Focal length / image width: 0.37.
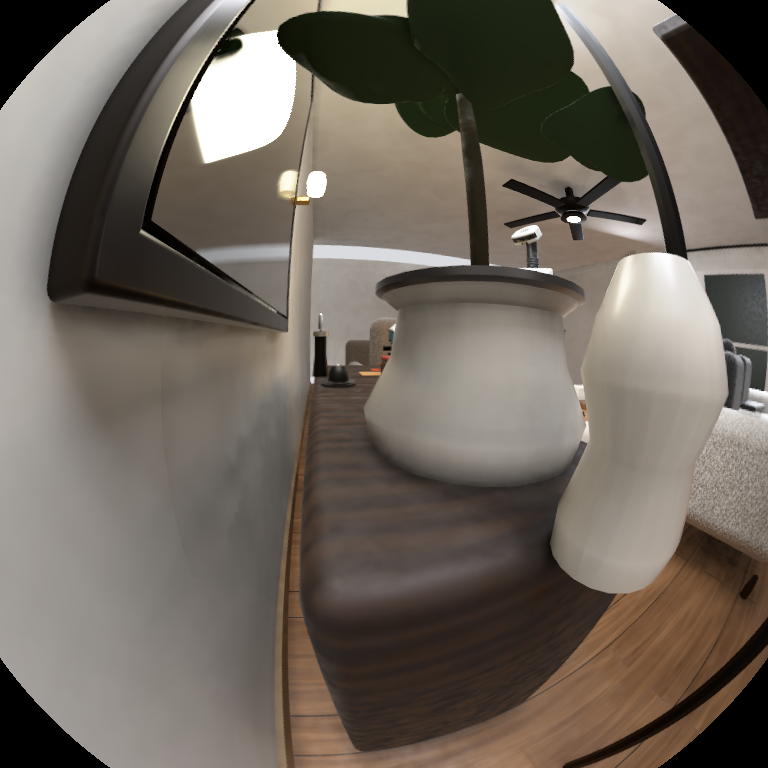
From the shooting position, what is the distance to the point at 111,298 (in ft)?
0.420

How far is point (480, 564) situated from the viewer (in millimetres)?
173

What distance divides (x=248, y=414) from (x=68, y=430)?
0.600 meters

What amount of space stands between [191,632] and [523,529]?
1.345ft

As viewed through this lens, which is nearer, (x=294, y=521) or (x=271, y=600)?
(x=271, y=600)

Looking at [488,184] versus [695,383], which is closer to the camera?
[695,383]

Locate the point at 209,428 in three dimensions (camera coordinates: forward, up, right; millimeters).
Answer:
(417, -76, -297)

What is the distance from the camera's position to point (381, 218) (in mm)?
4106

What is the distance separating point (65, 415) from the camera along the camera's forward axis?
0.358 ft

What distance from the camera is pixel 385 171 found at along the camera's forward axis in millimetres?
2679

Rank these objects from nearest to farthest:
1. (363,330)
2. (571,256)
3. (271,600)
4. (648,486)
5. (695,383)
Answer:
1. (695,383)
2. (648,486)
3. (271,600)
4. (571,256)
5. (363,330)

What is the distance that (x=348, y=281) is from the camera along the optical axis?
22.149 ft

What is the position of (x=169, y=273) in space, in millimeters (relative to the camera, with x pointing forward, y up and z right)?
(196, 102, -198)

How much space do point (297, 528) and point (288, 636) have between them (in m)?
0.644

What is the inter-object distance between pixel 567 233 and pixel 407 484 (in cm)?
532.6

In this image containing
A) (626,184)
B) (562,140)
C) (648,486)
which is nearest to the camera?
(648,486)

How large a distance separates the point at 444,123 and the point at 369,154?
244.4 centimetres

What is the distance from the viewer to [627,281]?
12.0 centimetres

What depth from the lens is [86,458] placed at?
128 mm

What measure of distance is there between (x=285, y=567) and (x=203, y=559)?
72.0cm

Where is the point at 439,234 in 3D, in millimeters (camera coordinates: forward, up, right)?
(4712, 2774, 1030)

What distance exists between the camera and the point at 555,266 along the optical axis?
563.6cm

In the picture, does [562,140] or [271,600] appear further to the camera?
[271,600]
